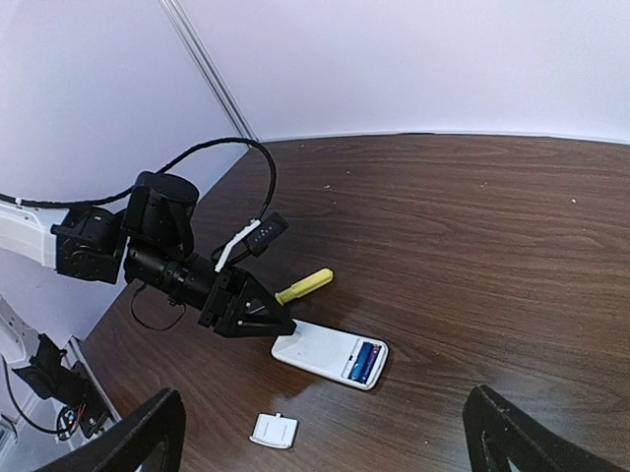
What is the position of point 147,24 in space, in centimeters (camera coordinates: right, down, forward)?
(-43.0, -52.3, 64.2)

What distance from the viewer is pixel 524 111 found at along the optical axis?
47.9 centimetres

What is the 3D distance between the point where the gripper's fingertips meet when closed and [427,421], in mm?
237

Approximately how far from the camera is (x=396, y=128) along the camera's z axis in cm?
65.6

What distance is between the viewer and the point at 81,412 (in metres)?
0.41

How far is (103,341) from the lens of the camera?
0.55m

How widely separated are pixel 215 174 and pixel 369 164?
471mm

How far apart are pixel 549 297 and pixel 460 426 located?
166 millimetres

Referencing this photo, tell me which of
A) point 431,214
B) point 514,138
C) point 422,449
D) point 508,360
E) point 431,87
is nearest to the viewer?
point 422,449

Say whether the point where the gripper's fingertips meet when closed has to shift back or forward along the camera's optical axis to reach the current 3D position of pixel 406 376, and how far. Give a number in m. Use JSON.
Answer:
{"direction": "forward", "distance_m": 0.219}

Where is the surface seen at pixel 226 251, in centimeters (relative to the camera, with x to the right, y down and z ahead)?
(-9.9, 1.8, 34.7)

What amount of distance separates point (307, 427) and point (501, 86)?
1.909 feet

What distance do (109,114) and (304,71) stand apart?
0.46m

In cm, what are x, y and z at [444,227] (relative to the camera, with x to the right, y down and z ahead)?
(16.8, -0.8, 42.9)

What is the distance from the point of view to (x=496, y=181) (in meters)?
0.45

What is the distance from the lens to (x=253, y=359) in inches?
15.76

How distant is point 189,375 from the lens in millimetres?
419

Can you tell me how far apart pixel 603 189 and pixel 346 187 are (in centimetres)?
42.2

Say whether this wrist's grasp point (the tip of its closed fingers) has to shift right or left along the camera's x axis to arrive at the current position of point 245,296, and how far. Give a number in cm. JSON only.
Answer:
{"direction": "left", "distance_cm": 7.8}

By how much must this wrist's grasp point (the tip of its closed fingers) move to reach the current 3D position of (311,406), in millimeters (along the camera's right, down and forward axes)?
(-10, 131, 234)

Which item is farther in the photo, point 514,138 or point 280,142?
point 280,142

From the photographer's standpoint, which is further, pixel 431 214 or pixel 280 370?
pixel 431 214

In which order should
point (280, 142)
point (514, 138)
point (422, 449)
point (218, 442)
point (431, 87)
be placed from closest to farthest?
point (422, 449) → point (218, 442) → point (514, 138) → point (431, 87) → point (280, 142)

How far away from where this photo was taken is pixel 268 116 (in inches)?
33.23

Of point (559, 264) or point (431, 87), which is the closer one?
point (559, 264)

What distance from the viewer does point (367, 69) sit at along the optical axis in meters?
0.60

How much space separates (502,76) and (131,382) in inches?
31.33
